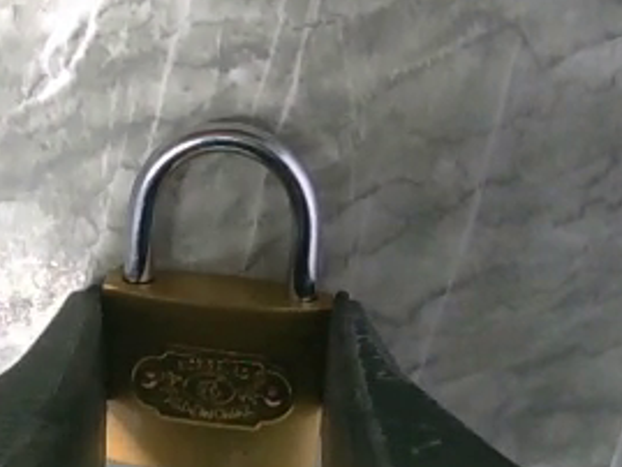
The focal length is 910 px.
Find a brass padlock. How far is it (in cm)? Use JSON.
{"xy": [216, 357], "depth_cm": 14.2}
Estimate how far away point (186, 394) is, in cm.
14.4
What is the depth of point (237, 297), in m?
0.143
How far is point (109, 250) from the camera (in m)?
0.150
